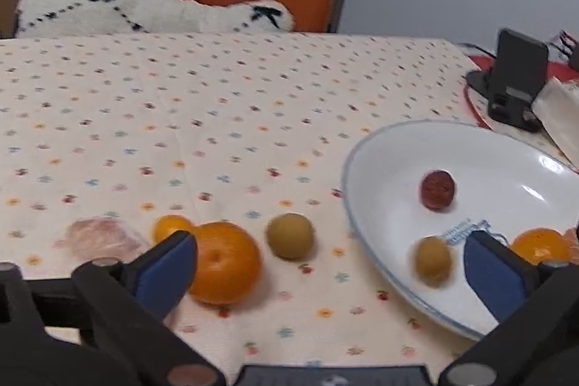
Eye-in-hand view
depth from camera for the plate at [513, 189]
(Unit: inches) 13.6 in
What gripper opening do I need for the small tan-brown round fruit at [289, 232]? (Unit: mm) 27 mm
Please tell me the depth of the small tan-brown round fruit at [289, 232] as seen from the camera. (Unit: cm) 25.6 cm
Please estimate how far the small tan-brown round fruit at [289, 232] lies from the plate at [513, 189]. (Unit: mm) 185 mm
